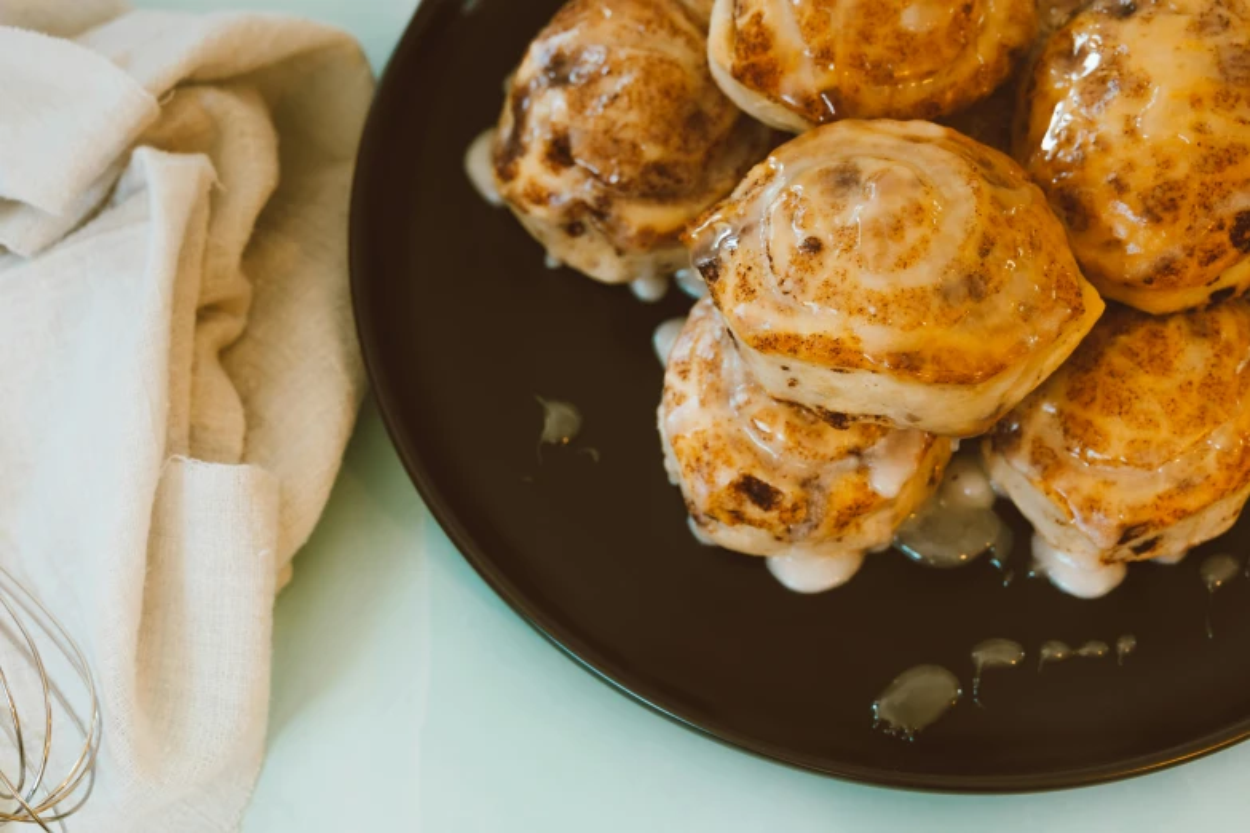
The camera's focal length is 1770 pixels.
Question: Quick one: depth of the glazed cinnamon roll at (896,275)? Tell me briefly.
Answer: That's 35.5 centimeters.

Question: What distance is the surface at (709,399) from the camera at? Tell me briefly.
Answer: Maybe 41.0 centimeters.

Question: Who is nearer to the camera, the surface at (1206,134) or the surface at (128,75)? Tell me briefly.
Answer: The surface at (1206,134) is in front.

Question: distance camera the surface at (973,524)
Tell me briefly.
Answer: Roughly 42.4 centimeters.

Question: I want to know how far the surface at (709,399) is from the glazed cinnamon roll at (896,275). Tell me briefly.
Answer: It's about 7.0 centimeters.

Question: dist the surface at (1206,134) to the surface at (128,75)? Tell me briefly.
Answer: It's about 25.1 centimeters.

